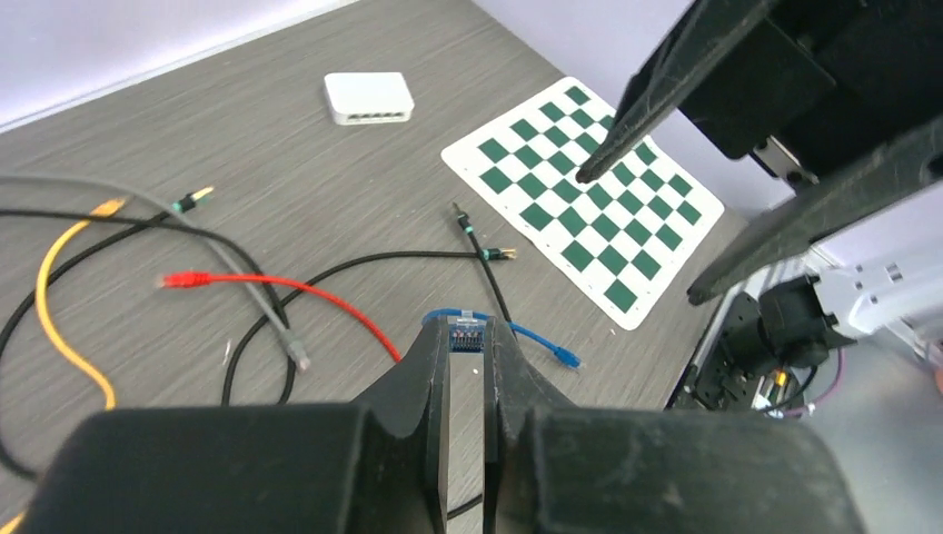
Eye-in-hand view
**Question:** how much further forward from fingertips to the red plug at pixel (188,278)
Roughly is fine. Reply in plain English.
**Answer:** The red plug at pixel (188,278) lies ahead of the gripper tips, along the gripper axis, by 19cm.

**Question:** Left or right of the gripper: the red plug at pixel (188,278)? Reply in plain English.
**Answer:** Horizontally, the red plug at pixel (188,278) is offset from the gripper to the left.

